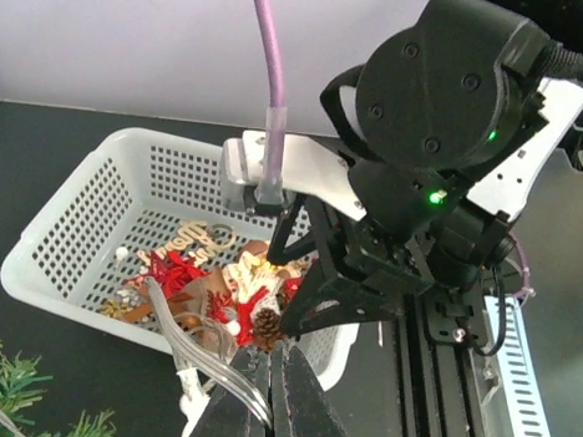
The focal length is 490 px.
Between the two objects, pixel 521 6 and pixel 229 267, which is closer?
pixel 521 6

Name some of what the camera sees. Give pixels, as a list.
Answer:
- clear light string (180, 346)

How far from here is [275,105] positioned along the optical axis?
23.6 centimetres

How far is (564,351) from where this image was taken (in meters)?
0.591

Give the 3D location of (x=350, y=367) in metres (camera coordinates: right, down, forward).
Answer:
(0.066, 0.167, 0.553)

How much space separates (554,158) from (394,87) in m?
0.742

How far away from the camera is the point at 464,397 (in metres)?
0.548

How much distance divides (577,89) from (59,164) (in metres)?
0.660

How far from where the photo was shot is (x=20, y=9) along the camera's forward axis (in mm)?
732

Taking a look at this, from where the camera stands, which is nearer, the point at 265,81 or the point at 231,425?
the point at 231,425

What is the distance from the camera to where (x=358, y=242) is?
266 millimetres

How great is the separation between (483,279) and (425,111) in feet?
1.643

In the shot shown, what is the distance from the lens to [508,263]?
2.184 ft

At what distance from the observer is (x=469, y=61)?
0.590 ft

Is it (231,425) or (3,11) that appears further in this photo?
(3,11)

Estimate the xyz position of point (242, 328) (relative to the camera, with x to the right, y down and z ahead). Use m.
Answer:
(-0.055, 0.121, 0.544)

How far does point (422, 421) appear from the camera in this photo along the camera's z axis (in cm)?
52.5

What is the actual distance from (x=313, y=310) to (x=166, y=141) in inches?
14.48
